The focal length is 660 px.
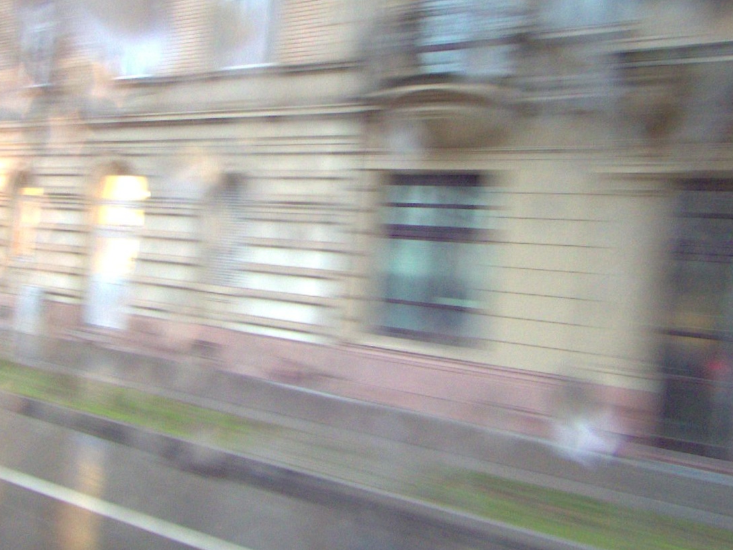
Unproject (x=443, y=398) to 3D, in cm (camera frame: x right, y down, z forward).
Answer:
(110, 174, 983)

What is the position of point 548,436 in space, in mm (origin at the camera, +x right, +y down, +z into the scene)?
(2387, 2077, 9103)

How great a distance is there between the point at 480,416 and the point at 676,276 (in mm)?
3052

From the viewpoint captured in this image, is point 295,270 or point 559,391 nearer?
point 559,391

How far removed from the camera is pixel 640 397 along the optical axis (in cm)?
866

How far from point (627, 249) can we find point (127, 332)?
883 cm

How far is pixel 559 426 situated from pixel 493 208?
3147 mm

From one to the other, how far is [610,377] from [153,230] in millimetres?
8451

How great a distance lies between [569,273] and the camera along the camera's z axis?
30.5ft

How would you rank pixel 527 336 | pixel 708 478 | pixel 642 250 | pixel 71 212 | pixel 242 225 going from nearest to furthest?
pixel 708 478 → pixel 642 250 → pixel 527 336 → pixel 242 225 → pixel 71 212

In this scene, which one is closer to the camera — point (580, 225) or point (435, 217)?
point (580, 225)

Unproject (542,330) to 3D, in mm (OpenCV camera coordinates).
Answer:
(2349, 740, 9358)

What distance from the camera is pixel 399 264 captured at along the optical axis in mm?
10973

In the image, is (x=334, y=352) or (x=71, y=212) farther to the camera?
(x=71, y=212)

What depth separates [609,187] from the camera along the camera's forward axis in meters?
9.21

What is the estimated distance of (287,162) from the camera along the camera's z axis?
454 inches

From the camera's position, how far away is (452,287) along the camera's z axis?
1037 centimetres

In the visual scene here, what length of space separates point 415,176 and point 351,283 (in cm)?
191

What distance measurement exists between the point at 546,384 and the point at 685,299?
2.02m

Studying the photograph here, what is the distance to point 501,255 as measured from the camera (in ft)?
31.8

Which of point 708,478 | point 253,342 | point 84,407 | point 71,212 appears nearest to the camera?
point 84,407

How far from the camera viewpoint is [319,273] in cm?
1100

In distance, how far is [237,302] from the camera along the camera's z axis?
1196cm
